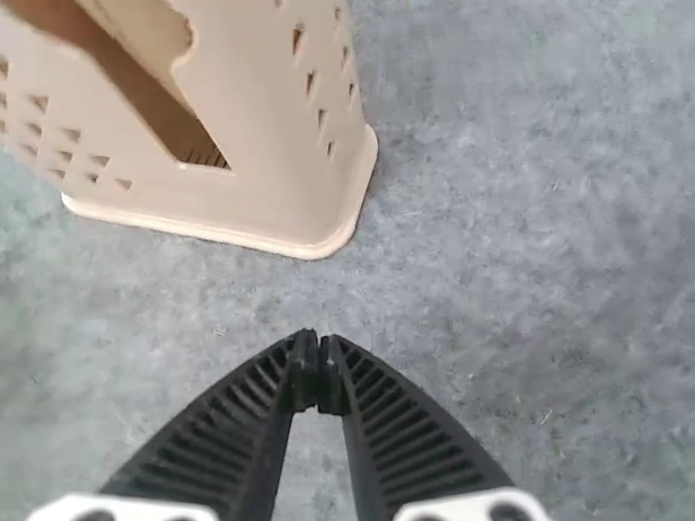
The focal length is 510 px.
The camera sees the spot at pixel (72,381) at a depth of 0.203 meters.
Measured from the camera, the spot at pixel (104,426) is 0.193 meters away.
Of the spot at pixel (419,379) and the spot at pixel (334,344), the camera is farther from the spot at pixel (419,379).
